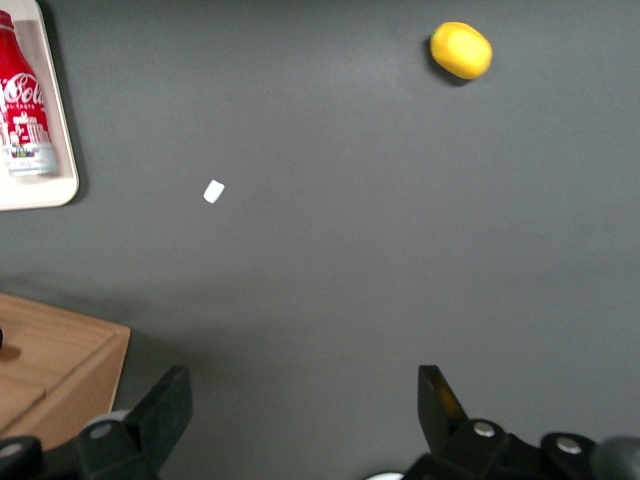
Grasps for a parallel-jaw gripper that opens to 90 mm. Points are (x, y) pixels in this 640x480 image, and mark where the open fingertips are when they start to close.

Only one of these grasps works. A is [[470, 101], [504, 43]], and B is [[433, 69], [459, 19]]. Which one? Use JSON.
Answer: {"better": "B", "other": "slips"}

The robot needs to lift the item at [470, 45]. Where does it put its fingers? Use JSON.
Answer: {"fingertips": [[442, 77], [474, 26]]}

